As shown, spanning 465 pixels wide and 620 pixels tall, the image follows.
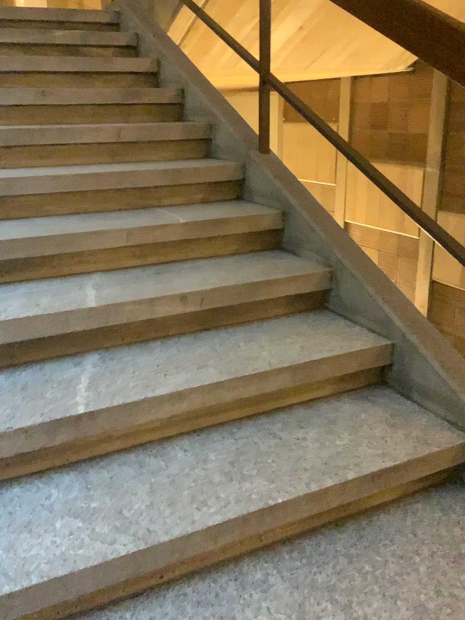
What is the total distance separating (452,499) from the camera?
5.35 ft

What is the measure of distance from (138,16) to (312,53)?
52.4 inches

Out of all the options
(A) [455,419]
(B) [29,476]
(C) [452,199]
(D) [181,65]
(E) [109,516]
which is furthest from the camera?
(C) [452,199]

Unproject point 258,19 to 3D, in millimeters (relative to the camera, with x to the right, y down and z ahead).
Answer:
(121, -1349, 2780)

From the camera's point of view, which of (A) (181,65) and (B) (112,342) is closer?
(B) (112,342)

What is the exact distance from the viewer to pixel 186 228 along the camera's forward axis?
2.15 m

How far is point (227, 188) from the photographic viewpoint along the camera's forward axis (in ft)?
8.35

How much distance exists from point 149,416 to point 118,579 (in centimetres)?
40

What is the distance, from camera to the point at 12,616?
45.8 inches

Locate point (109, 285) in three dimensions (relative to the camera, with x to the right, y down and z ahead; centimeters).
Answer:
(-38, -8, 189)

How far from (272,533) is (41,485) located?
1.80ft

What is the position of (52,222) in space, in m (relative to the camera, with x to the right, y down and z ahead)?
(-0.62, -0.30, 2.08)

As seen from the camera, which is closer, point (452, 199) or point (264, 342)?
point (264, 342)

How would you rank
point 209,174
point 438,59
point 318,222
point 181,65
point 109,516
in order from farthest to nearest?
point 181,65
point 209,174
point 318,222
point 438,59
point 109,516

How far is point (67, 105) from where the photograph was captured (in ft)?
8.90

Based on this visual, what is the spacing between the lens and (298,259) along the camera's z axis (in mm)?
2202

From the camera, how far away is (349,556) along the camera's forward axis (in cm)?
142

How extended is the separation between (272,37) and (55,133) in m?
1.93

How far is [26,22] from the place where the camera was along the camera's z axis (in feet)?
10.5

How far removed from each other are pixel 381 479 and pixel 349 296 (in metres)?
0.67

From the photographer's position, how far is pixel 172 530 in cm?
129

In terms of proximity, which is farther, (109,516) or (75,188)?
(75,188)

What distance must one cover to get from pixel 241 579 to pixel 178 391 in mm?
469
